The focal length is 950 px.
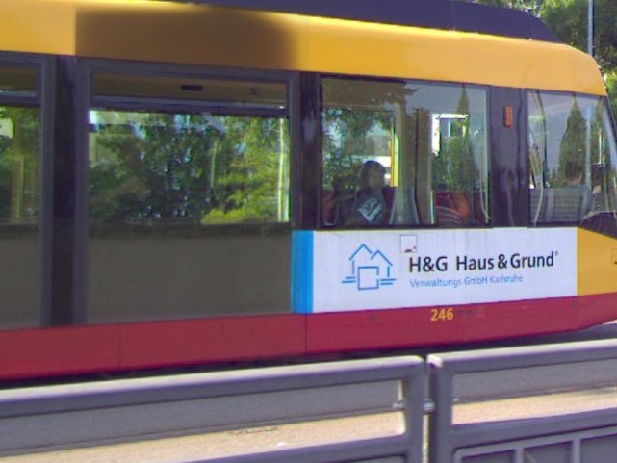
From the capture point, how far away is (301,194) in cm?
823

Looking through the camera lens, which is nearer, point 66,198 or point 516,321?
point 66,198

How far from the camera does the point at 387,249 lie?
27.1ft

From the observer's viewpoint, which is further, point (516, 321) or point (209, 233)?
point (516, 321)

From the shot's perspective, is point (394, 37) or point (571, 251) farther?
point (571, 251)

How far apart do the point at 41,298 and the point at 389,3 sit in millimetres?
3591

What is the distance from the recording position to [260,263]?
7.96 metres

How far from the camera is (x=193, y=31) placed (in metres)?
7.84

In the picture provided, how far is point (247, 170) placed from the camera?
1052 cm

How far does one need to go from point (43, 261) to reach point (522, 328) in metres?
4.16

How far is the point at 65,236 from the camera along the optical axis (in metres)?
7.58

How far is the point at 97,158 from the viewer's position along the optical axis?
7.62 m

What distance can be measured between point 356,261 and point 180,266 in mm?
1409

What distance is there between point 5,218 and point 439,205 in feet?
16.1

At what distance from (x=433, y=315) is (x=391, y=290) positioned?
0.46 meters

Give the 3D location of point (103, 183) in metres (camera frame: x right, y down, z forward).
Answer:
(-1.49, -0.37, 7.82)

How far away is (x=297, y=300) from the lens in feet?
26.4

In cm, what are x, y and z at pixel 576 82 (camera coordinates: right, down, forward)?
(258, -140, 897)

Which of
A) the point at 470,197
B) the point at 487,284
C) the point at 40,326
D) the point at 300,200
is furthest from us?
the point at 470,197

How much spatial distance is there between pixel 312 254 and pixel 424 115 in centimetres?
337

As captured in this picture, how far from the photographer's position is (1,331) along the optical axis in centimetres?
749

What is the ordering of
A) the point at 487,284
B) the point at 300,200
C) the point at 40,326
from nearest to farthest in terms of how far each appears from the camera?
the point at 40,326 < the point at 300,200 < the point at 487,284

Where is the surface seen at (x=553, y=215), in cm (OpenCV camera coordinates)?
(238, -14, 911)
